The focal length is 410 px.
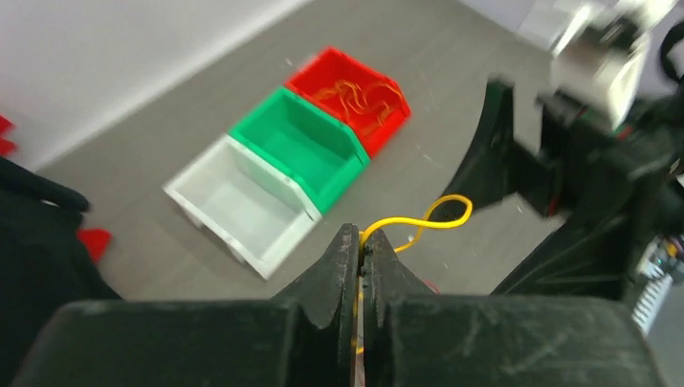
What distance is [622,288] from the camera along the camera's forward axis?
22.8cm

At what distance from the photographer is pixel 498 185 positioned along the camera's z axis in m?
0.317

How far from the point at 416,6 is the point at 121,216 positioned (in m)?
0.708

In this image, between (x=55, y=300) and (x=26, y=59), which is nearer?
(x=55, y=300)

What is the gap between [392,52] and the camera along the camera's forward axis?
2.666 ft

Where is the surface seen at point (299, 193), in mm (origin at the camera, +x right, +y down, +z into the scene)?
(-58, -1, 584)

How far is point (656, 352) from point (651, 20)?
0.536 meters

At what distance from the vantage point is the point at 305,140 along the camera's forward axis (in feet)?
2.325

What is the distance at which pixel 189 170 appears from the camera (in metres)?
0.592

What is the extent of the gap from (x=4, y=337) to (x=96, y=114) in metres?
0.402

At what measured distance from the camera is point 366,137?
2.205 ft

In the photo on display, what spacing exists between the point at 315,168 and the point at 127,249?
302mm

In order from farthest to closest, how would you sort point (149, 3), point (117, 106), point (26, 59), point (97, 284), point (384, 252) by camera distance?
point (117, 106)
point (149, 3)
point (26, 59)
point (97, 284)
point (384, 252)

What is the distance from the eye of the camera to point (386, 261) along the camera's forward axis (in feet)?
0.338

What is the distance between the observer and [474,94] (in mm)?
760

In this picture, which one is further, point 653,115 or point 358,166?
point 358,166

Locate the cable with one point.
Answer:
[429, 218]

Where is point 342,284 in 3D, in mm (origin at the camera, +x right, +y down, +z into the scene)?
(0, 19, 90)
